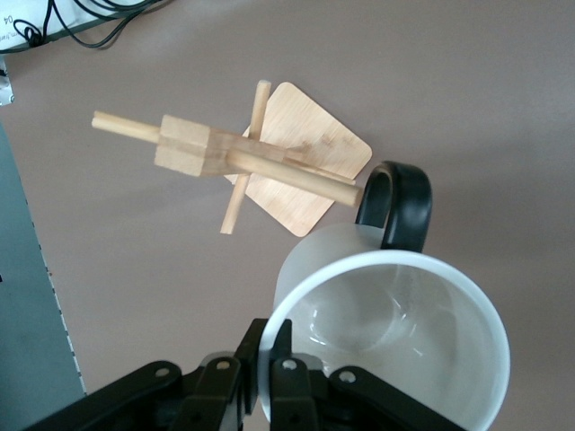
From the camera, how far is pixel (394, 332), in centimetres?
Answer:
20.1 cm
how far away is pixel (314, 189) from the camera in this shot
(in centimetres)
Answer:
17.2 cm
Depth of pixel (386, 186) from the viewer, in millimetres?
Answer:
157 mm
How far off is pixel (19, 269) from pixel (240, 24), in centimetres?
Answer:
159.5 cm
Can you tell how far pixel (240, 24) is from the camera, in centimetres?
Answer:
48.2 cm
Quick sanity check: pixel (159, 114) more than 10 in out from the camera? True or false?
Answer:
true
